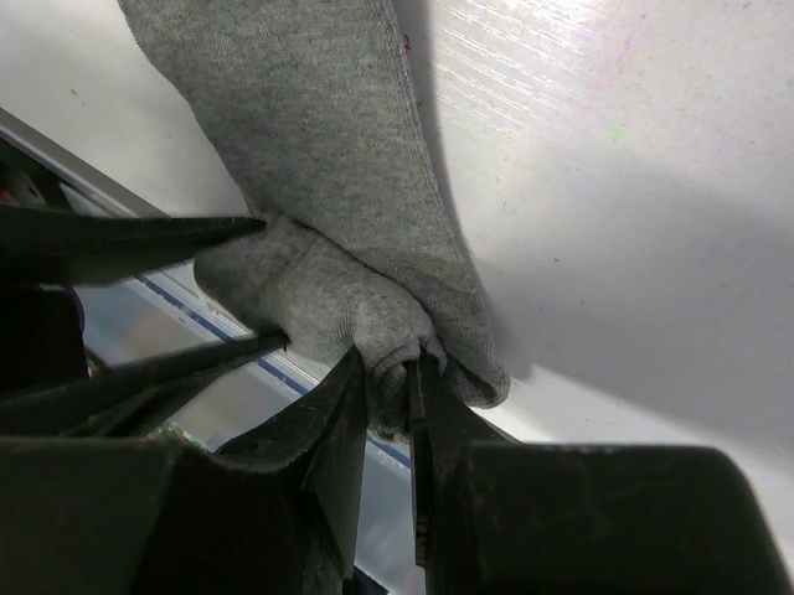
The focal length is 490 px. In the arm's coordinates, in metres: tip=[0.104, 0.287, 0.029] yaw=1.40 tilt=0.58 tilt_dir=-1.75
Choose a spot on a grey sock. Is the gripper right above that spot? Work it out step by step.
Grey sock: at (295, 86)
Where the gripper would land: (423, 314)
Gap right in the picture ≈ -0.033 m
Gap up in the picture ≈ 0.071 m
Picture right, in the arm's axes = (cos(yaw), sin(yaw)) = (cos(1.40), sin(1.40)) = (0.170, 0.985)
Picture up, in the arm's axes = (-sin(yaw), cos(yaw)) = (-0.985, 0.170)
Move = gap right * picture right + gap up * picture up = -0.033 * (0.170, 0.985) + 0.071 * (-0.985, 0.170) = (-0.076, -0.020) m
New position = tip + move = (0.104, 0.287) + (-0.076, -0.020) = (0.028, 0.267) m
Distance to move = sqrt((-0.076)^2 + (-0.020)^2) = 0.079 m
Lined up (within 0.02 m)? 0.079 >= 0.02, so no
